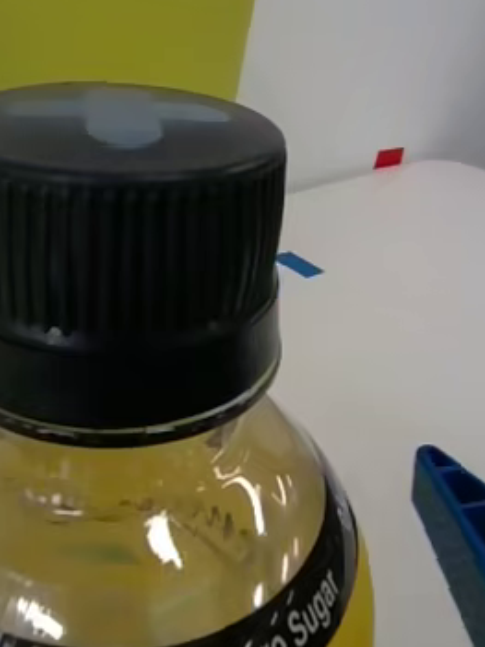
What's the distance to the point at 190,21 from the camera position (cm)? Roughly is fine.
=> 26 cm
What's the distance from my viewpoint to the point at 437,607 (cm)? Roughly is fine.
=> 28 cm
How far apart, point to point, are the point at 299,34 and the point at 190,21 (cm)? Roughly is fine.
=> 34 cm
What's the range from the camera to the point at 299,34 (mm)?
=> 571 mm
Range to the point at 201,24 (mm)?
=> 265 mm
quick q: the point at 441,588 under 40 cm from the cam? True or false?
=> true
